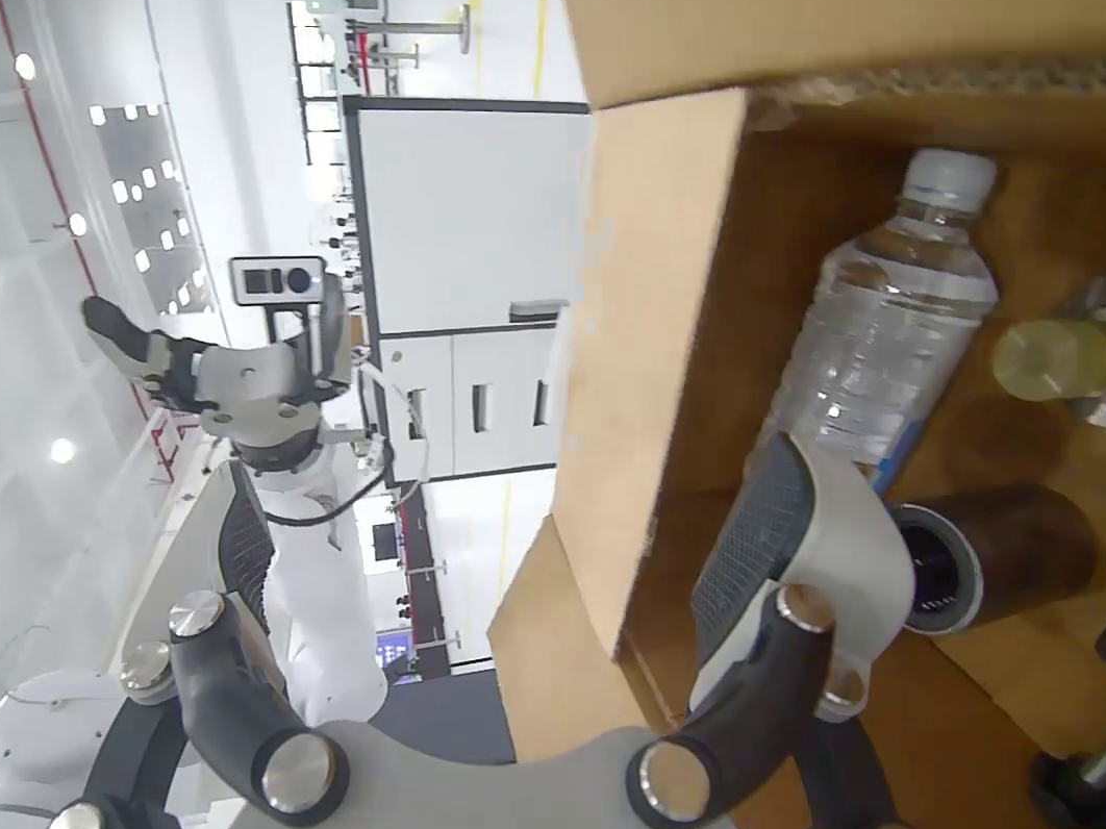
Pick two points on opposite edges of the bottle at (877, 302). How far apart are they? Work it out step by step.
True size ≈ 6.7 cm
Edges: (822, 270), (962, 352)
Apparent size = sqrt((962 - 822)^2 + (352 - 270)^2) = 162 px
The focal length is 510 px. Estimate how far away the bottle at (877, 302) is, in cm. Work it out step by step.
Distance from the camera = focal length * true size / apparent size = 510 * 6.7 / 162 = 21.1 cm
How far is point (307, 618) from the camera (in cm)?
49.9
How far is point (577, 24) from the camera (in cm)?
20.3
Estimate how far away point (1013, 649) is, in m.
0.214
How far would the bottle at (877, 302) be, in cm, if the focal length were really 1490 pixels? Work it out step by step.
Distance from the camera = focal length * true size / apparent size = 1490 * 6.7 / 162 = 61.6 cm
